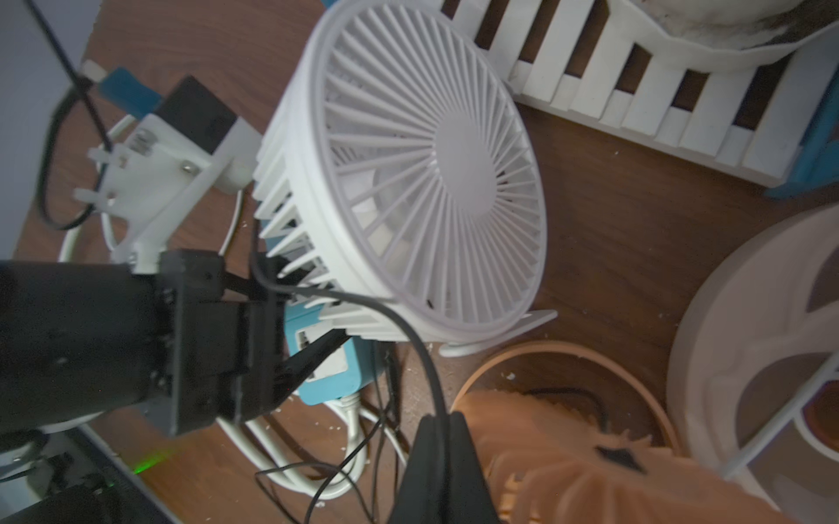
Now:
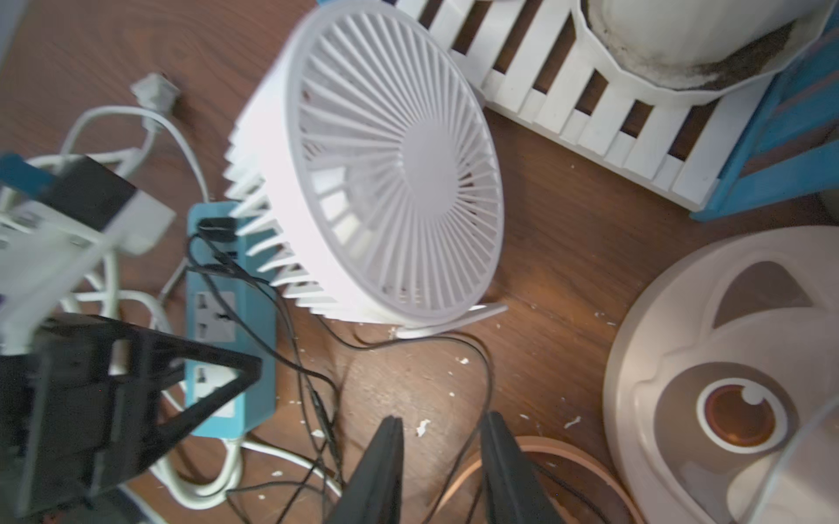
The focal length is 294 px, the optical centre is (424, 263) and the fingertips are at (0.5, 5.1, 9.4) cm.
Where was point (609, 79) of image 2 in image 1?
[653, 51]
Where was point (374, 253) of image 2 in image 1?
[412, 266]
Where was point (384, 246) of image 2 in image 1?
[423, 256]
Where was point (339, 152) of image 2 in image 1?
[368, 156]
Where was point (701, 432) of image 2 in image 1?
[800, 438]
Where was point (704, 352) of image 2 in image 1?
[797, 340]
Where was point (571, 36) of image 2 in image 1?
[604, 13]
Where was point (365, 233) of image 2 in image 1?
[400, 245]
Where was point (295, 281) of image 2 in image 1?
[329, 301]
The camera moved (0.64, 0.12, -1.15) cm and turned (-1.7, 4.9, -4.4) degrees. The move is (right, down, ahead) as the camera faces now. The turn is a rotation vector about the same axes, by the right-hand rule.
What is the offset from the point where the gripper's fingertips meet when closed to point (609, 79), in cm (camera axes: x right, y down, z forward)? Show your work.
Same point in image 1: (653, 51)
Lens distortion: small
Corrected for the turn = (653, 51) rotated by (1.7, -4.9, 4.4) degrees = (634, 68)
Shift in x = 634 - 609 = 25 px
Pixels from centre = 634 - 424 = 210 px
Depth = (focal length * move right - pixels from centre * move ahead) / shift = (294 * 0.64 - 210 * (-1.15)) / 25 = (188.16 - (-241.5)) / 25 = 429.66 / 25 = 17.2 cm
Right of the camera ~ 10.8 cm
Down from the camera ~ -10.0 cm
Offset = (right, down, depth) - fingertips = (10.8, -10.0, 17.2) - (0.5, 5.1, 9.4) = (10.3, -15.1, 7.8) cm
Is that point where the fingertips would close? no
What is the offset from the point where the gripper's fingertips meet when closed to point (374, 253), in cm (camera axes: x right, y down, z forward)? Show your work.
Same point in image 1: (412, 266)
Lens distortion: small
Corrected for the turn = (412, 266) rotated by (1.7, -4.9, 4.4) degrees = (387, 255)
Shift in x = 387 - 374 = 13 px
Pixels from centre = 387 - 424 = -37 px
Depth = (focal length * move right - pixels from centre * move ahead) / shift = (294 * 0.64 - (-37) * (-1.15)) / 13 = (188.16 - 42.55) / 13 = 145.61 / 13 = 11.2 cm
Right of the camera = (x - centre x) * depth / focal length = (374 - 424) * 11.2 / 294 = -1.9 cm
Down from the camera = (y - centre y) * depth / focal length = (253 - 263) * 11.2 / 294 = -0.4 cm
Offset = (right, down, depth) - fingertips = (-1.9, -0.4, 11.2) - (0.5, 5.1, 9.4) = (-2.4, -5.5, 1.8) cm
Is that point where the fingertips would close? no
